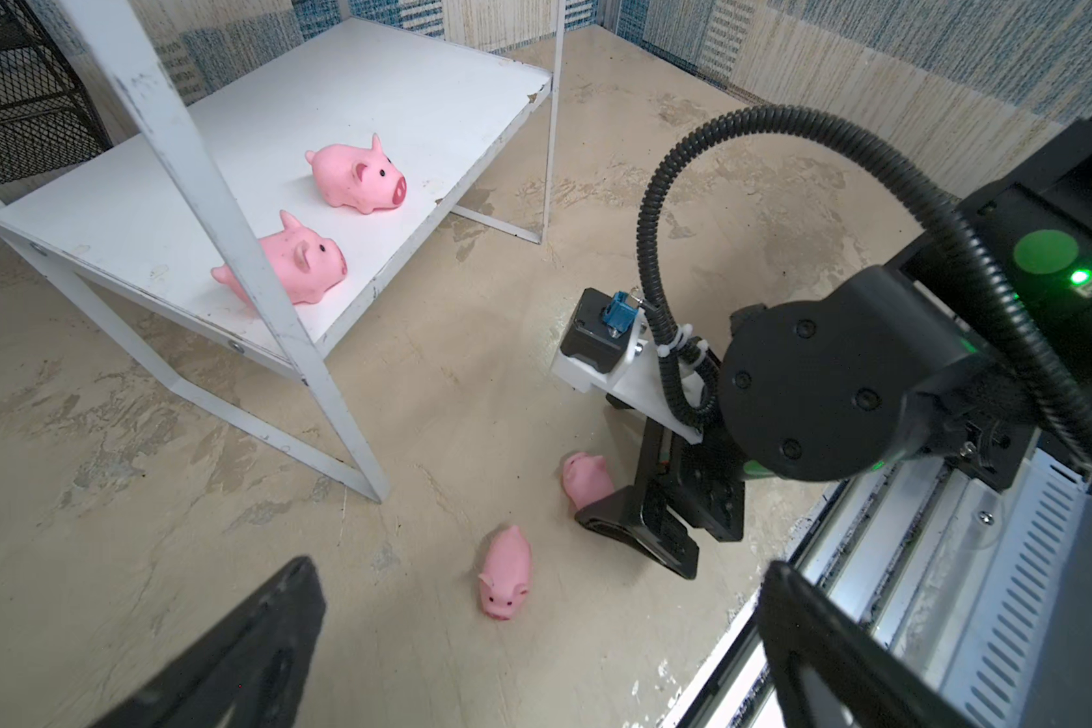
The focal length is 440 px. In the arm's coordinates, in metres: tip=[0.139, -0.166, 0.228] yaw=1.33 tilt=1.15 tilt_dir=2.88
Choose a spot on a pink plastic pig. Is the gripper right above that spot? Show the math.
Pink plastic pig: pixel (358, 179)
Spot straight below the gripper: (521, 669)
Error right in the picture ≈ -0.091 m
Error up in the picture ≈ 0.181 m
Picture right, in the arm's axes = (cos(yaw), sin(yaw)) = (cos(1.33), sin(1.33)) = (0.238, 0.971)
Picture up, in the arm's axes = (-sin(yaw), cos(yaw)) = (-0.971, 0.238)
Move = error right * picture right + error up * picture up = -0.091 * (0.238, 0.971) + 0.181 * (-0.971, 0.238) = (-0.197, -0.045) m
Goal = tip + move = (0.139, -0.166) + (-0.197, -0.045) = (-0.058, -0.211) m
Length of the move = sqrt((-0.197)^2 + (-0.045)^2) = 0.202 m
Lined up (within 0.02 m)? 0.202 >= 0.02, so no
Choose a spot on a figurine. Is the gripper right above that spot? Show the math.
Figurine: pixel (584, 472)
Spot straight below the gripper: (521, 669)
Error right in the picture ≈ 0.045 m
Error up in the picture ≈ 0.112 m
Picture right, in the arm's axes = (cos(yaw), sin(yaw)) = (cos(1.33), sin(1.33)) = (0.238, 0.971)
Picture up, in the arm's axes = (-sin(yaw), cos(yaw)) = (-0.971, 0.238)
Move = error right * picture right + error up * picture up = 0.045 * (0.238, 0.971) + 0.112 * (-0.971, 0.238) = (-0.098, 0.070) m
Goal = tip + move = (0.139, -0.166) + (-0.098, 0.070) = (0.041, -0.096) m
Length of the move = sqrt((-0.098)^2 + 0.070^2) = 0.120 m
Lined up (within 0.02 m)? 0.120 >= 0.02, so no
